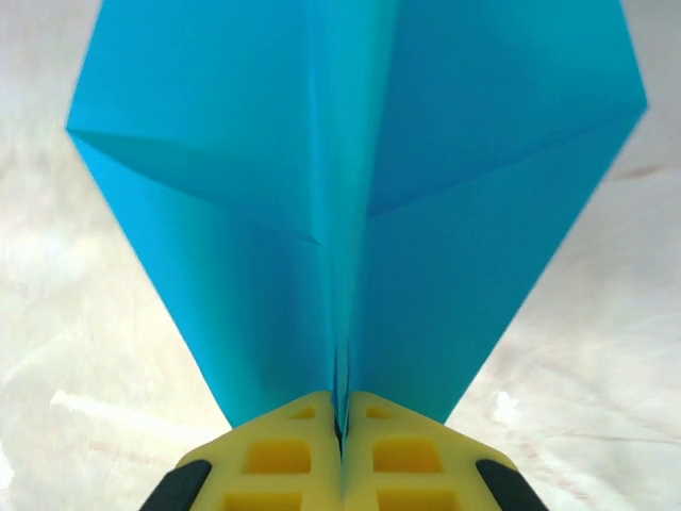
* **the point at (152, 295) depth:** 14.1 cm
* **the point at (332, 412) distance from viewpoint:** 7.8 cm
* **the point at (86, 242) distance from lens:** 13.9 cm
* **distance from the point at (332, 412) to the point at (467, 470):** 2.7 cm
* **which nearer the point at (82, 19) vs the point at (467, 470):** The point at (467, 470)
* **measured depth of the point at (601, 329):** 12.1 cm
